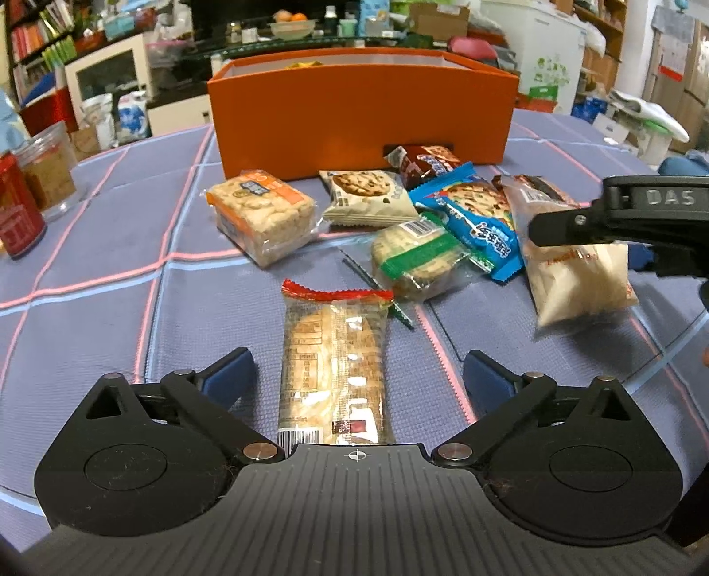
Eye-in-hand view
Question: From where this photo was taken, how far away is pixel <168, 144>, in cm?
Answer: 37.9 cm

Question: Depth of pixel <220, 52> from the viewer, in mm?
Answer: 1117 mm

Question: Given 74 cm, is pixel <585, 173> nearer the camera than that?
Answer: yes

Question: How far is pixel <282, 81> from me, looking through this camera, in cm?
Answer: 21.6 cm

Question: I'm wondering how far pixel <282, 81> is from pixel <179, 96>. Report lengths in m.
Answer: 1.405 m

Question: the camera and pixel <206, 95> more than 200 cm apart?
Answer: no

